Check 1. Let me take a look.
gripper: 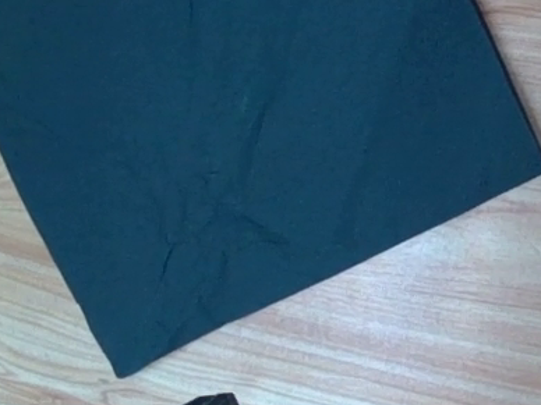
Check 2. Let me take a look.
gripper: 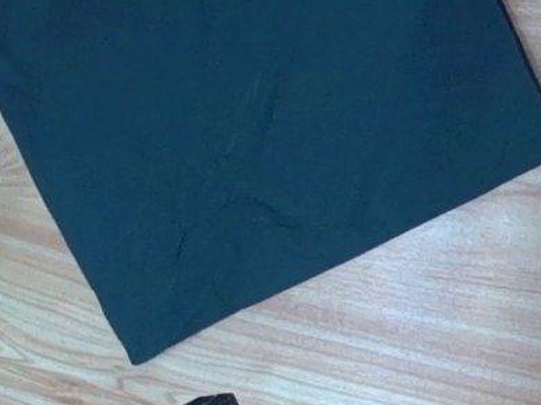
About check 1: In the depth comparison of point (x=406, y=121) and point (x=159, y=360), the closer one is point (x=406, y=121).
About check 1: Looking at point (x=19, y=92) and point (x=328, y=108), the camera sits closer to point (x=328, y=108).
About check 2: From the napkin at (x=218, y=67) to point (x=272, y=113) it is 3 centimetres.
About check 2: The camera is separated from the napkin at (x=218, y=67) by 34 centimetres.
